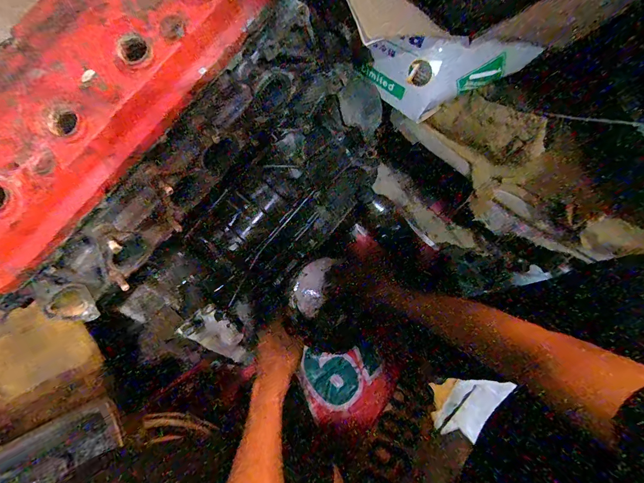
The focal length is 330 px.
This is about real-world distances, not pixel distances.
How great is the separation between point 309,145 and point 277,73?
0.134 meters

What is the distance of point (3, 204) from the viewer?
12.16 inches

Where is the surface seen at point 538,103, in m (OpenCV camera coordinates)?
(0.313, -0.200, 0.478)

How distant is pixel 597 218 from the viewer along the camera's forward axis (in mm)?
496

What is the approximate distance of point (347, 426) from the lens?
68.1cm

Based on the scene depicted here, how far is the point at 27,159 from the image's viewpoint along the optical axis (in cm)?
30.8

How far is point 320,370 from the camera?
0.720 m

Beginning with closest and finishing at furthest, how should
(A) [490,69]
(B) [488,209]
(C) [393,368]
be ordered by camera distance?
(A) [490,69] < (B) [488,209] < (C) [393,368]

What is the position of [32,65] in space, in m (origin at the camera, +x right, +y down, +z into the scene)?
(-0.267, -0.162, 0.304)

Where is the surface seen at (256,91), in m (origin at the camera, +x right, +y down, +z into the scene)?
(-0.080, -0.183, 0.405)

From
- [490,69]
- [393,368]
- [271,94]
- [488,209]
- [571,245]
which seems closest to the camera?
[271,94]

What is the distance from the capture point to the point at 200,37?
331 millimetres

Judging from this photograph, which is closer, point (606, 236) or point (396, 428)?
point (606, 236)

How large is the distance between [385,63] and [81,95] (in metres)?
0.402

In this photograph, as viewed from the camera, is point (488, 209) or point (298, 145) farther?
point (488, 209)

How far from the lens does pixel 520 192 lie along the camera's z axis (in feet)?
1.848

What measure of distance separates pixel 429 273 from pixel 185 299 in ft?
1.523

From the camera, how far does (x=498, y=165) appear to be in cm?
56.4

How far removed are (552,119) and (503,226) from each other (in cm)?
22.7

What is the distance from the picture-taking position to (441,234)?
2.792ft

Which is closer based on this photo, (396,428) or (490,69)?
(490,69)

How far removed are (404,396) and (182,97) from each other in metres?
0.664

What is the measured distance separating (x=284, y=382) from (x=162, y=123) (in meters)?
0.339
